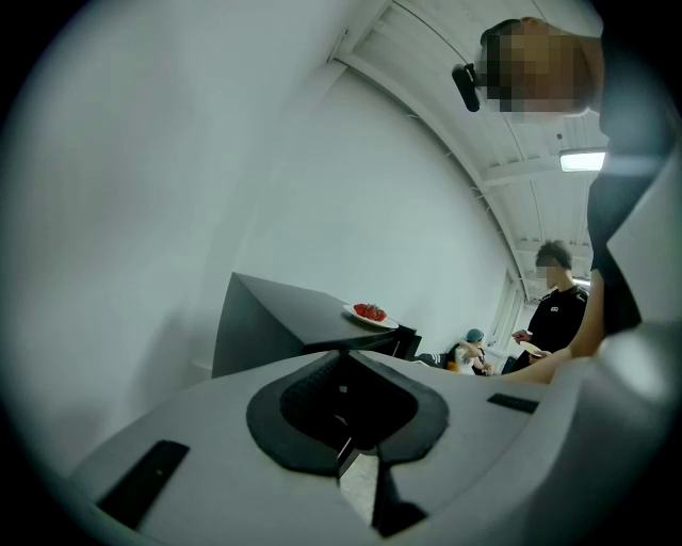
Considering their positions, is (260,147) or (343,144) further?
(343,144)

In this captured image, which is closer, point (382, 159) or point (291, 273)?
point (291, 273)

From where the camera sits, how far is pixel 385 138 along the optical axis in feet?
3.448

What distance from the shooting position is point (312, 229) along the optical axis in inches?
35.85

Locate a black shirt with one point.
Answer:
(554, 310)

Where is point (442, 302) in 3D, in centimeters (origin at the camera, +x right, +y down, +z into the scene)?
(107.9, 31.9, 152.7)

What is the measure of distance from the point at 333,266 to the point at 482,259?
2273 mm

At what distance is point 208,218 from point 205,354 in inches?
29.61

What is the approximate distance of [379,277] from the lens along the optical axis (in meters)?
1.139

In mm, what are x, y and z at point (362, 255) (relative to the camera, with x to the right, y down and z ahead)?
(147, -113, 1064)

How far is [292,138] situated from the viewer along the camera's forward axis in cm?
78.6

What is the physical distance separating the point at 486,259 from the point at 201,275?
318.5 cm

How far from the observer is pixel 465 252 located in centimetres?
164.1

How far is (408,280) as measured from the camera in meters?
1.267

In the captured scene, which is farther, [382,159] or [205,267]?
[382,159]

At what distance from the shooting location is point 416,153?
119.9 centimetres

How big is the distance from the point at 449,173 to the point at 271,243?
6.365ft

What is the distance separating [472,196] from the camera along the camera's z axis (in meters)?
1.672
